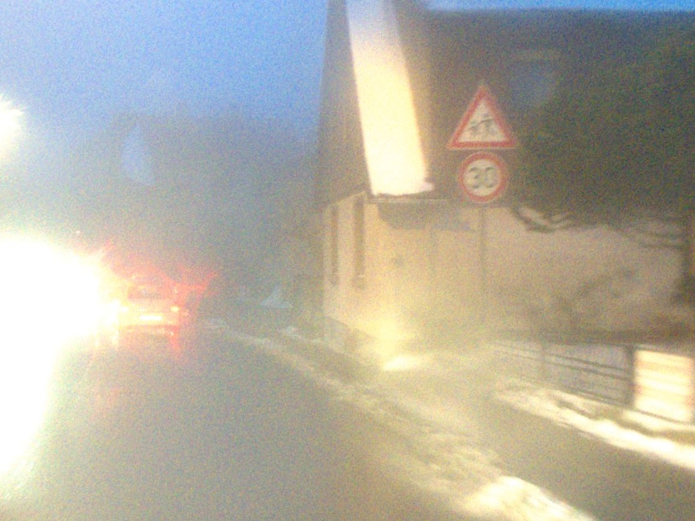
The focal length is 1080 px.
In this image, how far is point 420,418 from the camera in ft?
35.7

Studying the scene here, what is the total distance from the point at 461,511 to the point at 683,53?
5.77 meters

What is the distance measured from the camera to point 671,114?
10.3m

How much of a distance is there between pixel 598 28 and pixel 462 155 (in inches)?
187

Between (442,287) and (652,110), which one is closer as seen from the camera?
(652,110)

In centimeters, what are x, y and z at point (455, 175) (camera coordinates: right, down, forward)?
(131, -99, 1332)

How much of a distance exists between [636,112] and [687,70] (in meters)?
1.08

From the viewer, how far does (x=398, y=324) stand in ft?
54.2

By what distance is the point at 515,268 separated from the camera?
661 inches

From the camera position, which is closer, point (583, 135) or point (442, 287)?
point (583, 135)

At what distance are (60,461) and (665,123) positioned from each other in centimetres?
618

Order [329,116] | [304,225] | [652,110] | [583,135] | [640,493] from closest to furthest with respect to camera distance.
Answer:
[640,493] → [652,110] → [583,135] → [329,116] → [304,225]

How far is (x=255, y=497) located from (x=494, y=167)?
6.76 metres

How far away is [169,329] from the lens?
86.4 feet

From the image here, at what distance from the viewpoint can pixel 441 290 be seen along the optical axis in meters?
16.6

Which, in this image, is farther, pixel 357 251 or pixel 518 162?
pixel 357 251

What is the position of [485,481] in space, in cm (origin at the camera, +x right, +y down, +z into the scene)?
(101, 154, 795)

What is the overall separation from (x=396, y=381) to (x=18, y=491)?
7823mm

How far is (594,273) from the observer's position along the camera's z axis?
1692 cm

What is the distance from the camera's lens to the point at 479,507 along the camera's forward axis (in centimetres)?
709

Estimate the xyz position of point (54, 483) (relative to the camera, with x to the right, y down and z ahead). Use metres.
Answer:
(-2.20, 1.59, 7.99)

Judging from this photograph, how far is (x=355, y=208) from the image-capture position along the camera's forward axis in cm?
1899

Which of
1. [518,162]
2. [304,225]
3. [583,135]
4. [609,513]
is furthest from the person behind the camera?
[304,225]
